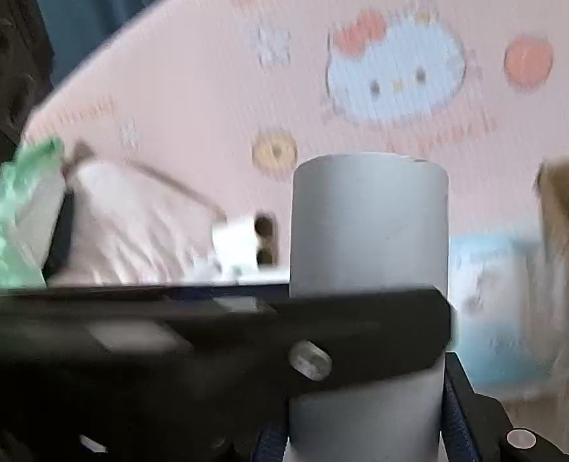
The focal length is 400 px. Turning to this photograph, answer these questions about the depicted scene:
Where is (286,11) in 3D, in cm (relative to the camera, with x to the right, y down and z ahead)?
(-0.9, -30.5, 49.6)

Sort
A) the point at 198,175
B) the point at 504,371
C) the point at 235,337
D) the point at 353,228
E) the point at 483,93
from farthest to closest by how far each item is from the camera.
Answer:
1. the point at 198,175
2. the point at 483,93
3. the point at 504,371
4. the point at 353,228
5. the point at 235,337

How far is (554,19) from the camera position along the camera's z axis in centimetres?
36.5

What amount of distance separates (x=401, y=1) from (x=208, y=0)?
0.910 ft

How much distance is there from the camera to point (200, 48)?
1.845 ft

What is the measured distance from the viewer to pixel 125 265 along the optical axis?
0.574 m

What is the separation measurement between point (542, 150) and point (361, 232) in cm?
48.7

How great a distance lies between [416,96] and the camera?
49.7cm

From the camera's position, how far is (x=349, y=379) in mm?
75

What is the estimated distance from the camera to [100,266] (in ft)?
1.901

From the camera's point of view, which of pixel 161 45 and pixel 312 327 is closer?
pixel 312 327

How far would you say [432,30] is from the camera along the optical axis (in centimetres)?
45.0

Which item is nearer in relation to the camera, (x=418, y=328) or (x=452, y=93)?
(x=418, y=328)

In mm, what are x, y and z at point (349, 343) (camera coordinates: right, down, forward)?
(12, 21, 73)

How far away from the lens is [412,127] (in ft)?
1.683

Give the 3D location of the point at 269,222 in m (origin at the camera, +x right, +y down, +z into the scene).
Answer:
(-0.023, -0.013, 0.616)

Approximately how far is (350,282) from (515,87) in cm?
48.2

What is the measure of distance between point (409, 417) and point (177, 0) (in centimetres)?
62.9

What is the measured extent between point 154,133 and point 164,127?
0.025 meters

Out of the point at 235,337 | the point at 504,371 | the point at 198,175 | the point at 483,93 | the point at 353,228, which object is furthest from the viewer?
the point at 198,175

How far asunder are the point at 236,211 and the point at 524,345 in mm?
488

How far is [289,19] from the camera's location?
0.499m

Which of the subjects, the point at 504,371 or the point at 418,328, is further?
the point at 504,371
